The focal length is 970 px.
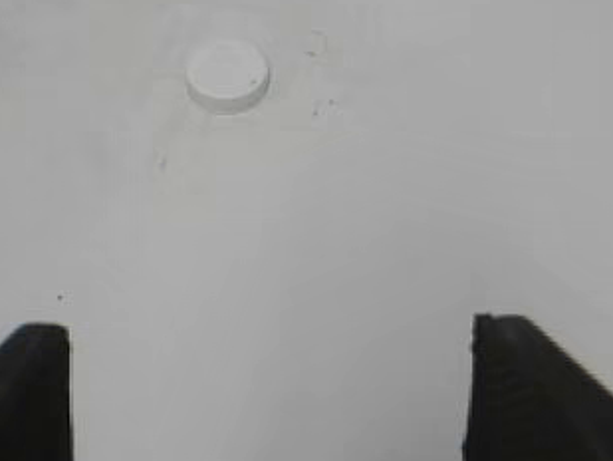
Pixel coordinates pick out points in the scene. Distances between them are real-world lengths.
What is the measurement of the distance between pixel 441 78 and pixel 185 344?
18.5 cm

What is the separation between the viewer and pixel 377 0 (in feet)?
1.641

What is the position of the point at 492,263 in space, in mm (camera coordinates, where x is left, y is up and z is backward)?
(-78, -14, -411)

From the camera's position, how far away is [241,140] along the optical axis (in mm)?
446

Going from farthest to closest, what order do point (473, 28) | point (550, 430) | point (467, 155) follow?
point (473, 28) → point (467, 155) → point (550, 430)

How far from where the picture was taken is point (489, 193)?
0.432 meters

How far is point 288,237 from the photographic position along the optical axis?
0.416 meters

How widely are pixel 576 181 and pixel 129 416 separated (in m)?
0.219

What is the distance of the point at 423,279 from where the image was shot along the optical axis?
406 mm

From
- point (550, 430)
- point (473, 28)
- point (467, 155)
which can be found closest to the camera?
point (550, 430)

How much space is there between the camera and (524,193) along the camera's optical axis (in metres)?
0.433

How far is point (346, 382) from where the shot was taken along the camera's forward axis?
1.244ft

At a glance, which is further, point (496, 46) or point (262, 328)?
point (496, 46)

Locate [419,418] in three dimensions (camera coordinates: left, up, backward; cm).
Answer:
(-4.3, -7.1, -37.2)

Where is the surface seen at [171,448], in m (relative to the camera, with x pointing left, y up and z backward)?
(0.050, -0.080, -0.362)

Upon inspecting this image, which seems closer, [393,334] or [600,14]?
[393,334]

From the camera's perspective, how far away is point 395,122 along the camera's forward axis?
0.454 meters

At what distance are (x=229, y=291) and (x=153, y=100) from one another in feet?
0.366

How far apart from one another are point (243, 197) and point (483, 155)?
0.112m

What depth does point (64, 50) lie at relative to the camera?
18.70 inches

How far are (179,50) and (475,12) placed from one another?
0.500 feet

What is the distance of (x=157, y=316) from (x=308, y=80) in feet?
0.475

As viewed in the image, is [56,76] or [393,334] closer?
[393,334]
